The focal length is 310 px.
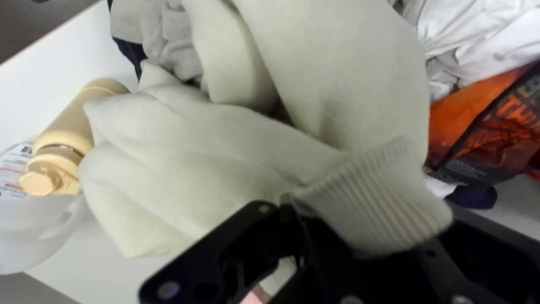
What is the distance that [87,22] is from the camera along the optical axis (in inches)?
18.25

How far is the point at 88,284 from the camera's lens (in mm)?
942

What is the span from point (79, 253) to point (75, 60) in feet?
1.969

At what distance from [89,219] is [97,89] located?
431mm

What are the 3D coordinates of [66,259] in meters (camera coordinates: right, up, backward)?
(-0.572, -0.297, -0.864)

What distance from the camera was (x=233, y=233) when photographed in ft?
0.342

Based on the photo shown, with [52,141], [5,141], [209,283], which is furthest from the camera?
[5,141]

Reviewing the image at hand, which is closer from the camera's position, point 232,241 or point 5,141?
point 232,241

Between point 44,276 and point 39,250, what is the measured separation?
481 mm

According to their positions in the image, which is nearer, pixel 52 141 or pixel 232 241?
pixel 232 241

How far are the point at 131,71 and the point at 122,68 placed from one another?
0.050ft

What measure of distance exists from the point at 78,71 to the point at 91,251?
1.857 feet

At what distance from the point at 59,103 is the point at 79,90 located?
0.147ft

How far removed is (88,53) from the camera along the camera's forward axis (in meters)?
0.491

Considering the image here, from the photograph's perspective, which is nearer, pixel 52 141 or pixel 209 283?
pixel 209 283

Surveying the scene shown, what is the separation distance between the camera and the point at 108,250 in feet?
2.828

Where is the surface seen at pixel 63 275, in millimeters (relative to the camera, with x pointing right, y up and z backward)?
(-609, -358, -904)

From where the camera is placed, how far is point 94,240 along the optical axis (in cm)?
82.9

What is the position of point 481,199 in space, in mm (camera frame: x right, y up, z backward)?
(473, -103, -700)

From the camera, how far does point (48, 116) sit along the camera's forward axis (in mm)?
541

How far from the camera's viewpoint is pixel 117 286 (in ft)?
3.167

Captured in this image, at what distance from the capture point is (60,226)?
22.65 inches

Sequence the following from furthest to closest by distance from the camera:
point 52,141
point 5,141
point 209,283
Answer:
point 5,141, point 52,141, point 209,283
